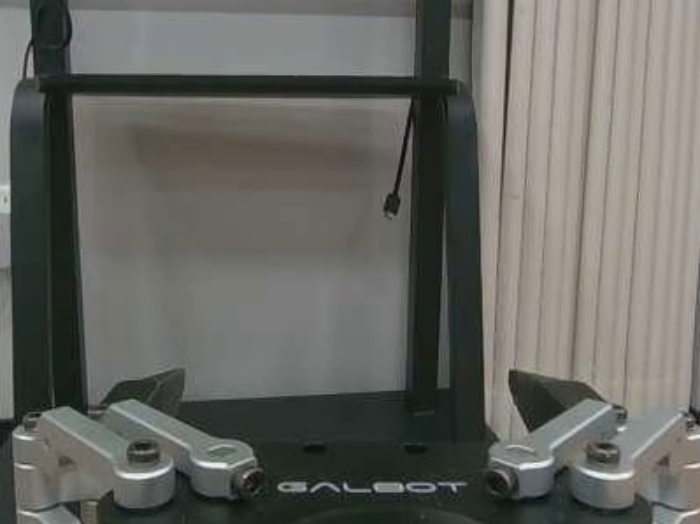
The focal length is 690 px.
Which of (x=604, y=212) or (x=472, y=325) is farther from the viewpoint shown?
(x=604, y=212)

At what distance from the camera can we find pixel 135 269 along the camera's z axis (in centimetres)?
104.8

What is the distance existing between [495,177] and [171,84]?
0.497 meters

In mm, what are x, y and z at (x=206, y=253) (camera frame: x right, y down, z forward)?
(-225, -14, 1066)

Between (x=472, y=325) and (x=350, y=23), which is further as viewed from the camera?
(x=350, y=23)

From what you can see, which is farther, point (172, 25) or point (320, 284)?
point (320, 284)

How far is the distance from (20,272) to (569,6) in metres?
0.798

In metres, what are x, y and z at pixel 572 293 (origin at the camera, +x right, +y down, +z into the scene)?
(0.337, 0.047, 1.063)

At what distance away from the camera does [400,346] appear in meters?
1.178

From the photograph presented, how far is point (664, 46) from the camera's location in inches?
39.20

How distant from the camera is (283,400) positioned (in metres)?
1.094

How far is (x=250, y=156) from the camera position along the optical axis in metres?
1.047

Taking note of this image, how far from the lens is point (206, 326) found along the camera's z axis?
1.094 meters

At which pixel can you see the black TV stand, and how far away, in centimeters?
(244, 86), 73.9 centimeters

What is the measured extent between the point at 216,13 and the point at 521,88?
18.00 inches

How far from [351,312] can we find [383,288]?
66 mm

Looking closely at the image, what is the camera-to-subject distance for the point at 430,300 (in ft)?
3.326

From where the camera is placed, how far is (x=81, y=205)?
1.008m
